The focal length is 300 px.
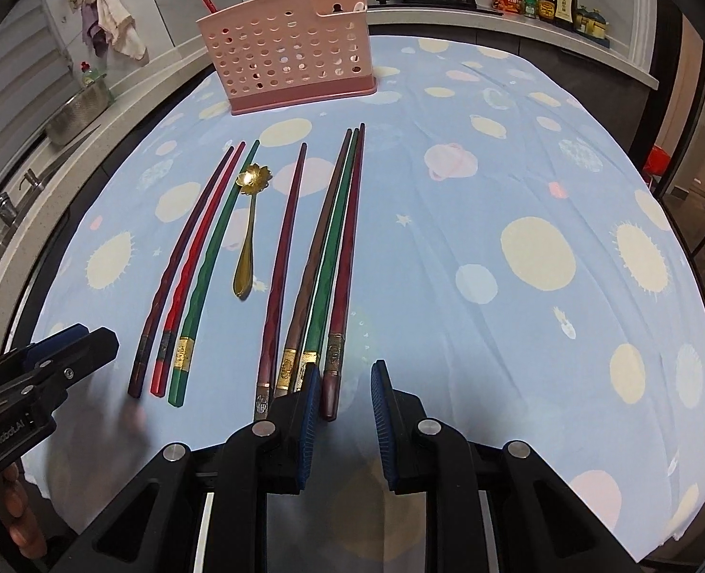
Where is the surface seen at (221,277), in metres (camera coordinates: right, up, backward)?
(-0.081, 0.006, -0.171)

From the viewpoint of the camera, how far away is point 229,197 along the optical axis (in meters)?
0.21

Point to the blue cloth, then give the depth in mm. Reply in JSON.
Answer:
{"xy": [510, 192], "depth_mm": 179}

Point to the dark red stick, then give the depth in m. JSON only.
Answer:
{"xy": [346, 264], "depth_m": 0.163}

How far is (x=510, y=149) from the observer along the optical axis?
205 millimetres

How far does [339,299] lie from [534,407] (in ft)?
0.37

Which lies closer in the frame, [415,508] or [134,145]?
[415,508]

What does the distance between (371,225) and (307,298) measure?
0.06 meters

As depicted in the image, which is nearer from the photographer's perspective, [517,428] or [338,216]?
[517,428]

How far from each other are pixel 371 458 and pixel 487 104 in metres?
0.34

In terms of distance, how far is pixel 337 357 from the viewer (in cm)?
13.6

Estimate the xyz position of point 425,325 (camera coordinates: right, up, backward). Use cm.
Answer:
(3.5, -1.9, -13.9)

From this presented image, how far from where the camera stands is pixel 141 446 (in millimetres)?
119

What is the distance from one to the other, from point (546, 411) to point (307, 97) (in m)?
0.36

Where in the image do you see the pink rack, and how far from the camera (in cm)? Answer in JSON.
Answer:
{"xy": [291, 54], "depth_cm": 24.2}

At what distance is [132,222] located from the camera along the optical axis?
225 millimetres

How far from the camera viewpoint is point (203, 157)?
260 mm

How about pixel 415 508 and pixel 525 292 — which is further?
pixel 525 292

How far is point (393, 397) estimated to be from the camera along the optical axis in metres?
0.09

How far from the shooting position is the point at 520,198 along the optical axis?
0.17 m
